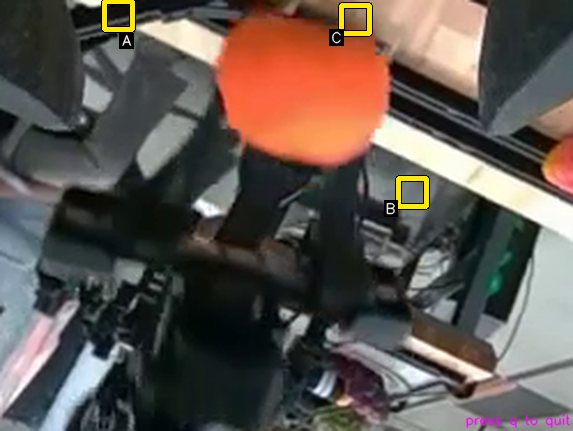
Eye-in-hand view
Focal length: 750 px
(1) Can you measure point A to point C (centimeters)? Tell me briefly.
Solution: Roughly 23.2 cm.
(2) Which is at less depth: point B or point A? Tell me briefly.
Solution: Closer: point A
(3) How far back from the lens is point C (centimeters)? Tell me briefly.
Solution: Somewhere near 72.2 cm.
